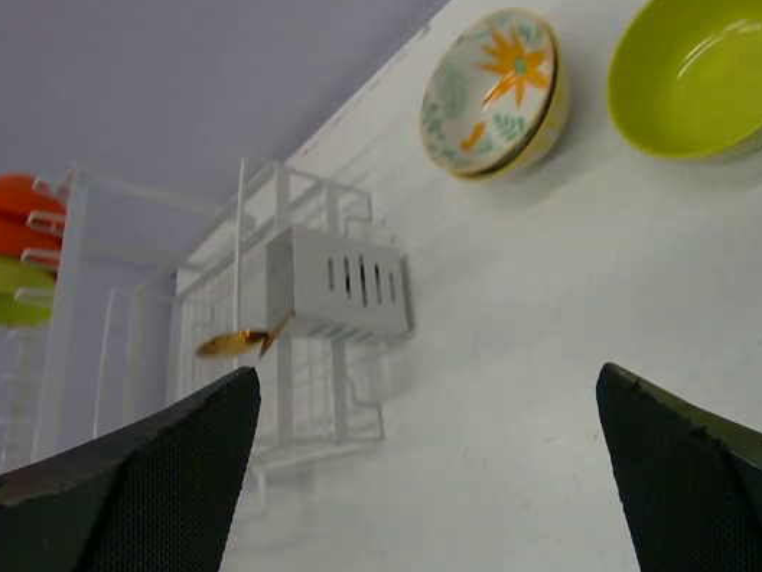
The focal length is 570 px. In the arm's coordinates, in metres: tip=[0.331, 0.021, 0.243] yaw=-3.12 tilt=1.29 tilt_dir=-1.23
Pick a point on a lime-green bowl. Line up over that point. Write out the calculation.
Lime-green bowl: at (713, 68)
Where the gripper would land: (757, 407)
Gap right in the picture ≈ 0.009 m (measured parallel to the ground, though from here the point appears left of the landing spot)
Gap up in the picture ≈ 0.199 m
Picture right, in the arm's axes = (cos(yaw), sin(yaw)) = (cos(-3.12), sin(-3.12)) = (-1.000, -0.022)
Picture up, in the arm's axes = (-sin(yaw), cos(yaw)) = (0.022, -1.000)
Move = gap right × picture right + gap up × picture up = 0.009 × (-1.000, -0.022) + 0.199 × (0.022, -1.000) = (-0.005, -0.199) m
New position = tip + move = (0.331, 0.021) + (-0.005, -0.199) = (0.326, -0.178) m
Length of the move = √((-0.005)² + (-0.199)²) = 0.199 m
Lined up before moving (within 0.02 m)? 0.199 ≥ 0.02, so no
